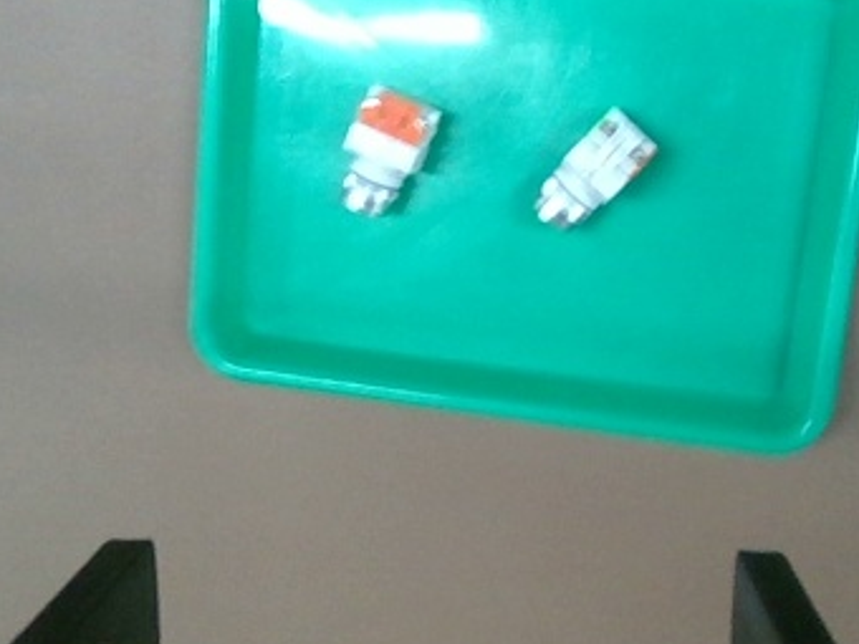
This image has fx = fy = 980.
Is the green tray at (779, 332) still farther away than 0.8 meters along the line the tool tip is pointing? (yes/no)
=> no
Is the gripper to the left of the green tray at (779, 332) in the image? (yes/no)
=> yes
